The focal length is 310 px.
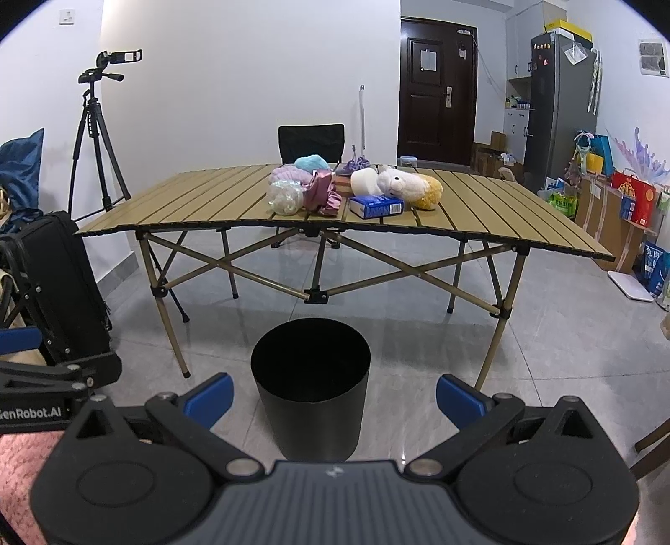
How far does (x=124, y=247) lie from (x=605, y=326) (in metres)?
2.370

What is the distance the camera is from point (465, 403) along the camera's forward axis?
98 mm

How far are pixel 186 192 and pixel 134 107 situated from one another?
2124 millimetres

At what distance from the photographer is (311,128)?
149.4 cm

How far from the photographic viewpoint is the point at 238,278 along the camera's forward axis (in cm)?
132.6

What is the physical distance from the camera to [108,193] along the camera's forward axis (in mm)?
1062

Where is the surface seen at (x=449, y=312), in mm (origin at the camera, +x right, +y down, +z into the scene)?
(422, 34, 1118)

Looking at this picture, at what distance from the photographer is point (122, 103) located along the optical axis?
1.750 metres

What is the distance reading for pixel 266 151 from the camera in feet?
6.576

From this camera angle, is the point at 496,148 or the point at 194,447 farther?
the point at 496,148

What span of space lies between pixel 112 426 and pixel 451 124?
15.222 ft

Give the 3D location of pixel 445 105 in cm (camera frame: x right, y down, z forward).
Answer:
(148.2, -270.4, 346.6)

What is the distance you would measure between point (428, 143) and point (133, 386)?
434.1cm

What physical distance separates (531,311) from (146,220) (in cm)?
135.1

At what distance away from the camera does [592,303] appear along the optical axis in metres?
1.164

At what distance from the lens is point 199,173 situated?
0.952 metres

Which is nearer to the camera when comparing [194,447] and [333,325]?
[194,447]

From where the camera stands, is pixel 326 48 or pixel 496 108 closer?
pixel 326 48

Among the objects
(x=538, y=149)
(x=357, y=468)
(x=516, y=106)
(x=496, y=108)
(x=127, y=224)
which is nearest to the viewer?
(x=357, y=468)

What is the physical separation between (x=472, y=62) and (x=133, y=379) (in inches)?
191.49

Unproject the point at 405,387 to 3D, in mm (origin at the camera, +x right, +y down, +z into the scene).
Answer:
(192, 236, 836)

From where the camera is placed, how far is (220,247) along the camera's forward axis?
1609mm

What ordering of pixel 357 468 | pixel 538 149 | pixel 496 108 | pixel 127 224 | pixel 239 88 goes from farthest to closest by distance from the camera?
pixel 496 108 > pixel 538 149 > pixel 239 88 > pixel 127 224 > pixel 357 468
